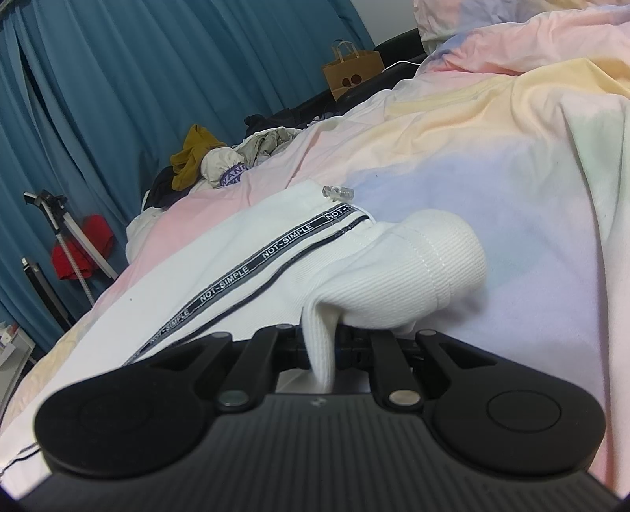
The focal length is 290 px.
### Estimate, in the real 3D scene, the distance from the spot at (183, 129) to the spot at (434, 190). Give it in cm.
140.9

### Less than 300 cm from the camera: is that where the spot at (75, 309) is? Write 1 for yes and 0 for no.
1

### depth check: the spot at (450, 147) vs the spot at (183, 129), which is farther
spot at (183, 129)

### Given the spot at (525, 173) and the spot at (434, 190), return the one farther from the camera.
spot at (434, 190)

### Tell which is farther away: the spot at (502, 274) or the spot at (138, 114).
spot at (138, 114)

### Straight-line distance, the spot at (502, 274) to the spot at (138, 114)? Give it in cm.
156.9

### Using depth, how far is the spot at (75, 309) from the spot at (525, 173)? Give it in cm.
183.8

